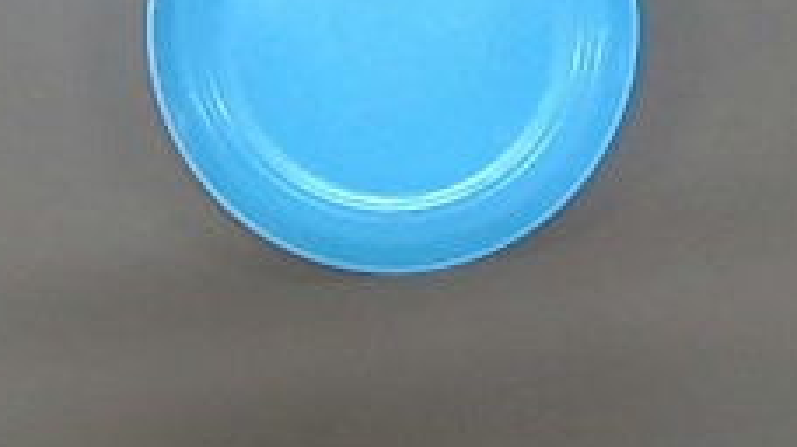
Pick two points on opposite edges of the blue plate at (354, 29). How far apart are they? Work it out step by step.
Physical size: about 19.8 cm
Edges: (148, 29), (637, 29)
Size in pixels = 637 - 148 = 489 px
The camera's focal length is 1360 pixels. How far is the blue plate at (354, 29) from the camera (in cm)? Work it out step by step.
Distance = focal length * physical size / size in pixels = 1360 * 19.8 / 489 = 55.1 cm
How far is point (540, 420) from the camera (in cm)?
59.1
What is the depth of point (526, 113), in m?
0.567
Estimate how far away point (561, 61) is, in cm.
56.4
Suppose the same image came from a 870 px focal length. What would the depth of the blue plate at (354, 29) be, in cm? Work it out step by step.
Distance = focal length * physical size / size in pixels = 870 * 19.8 / 489 = 35.2 cm
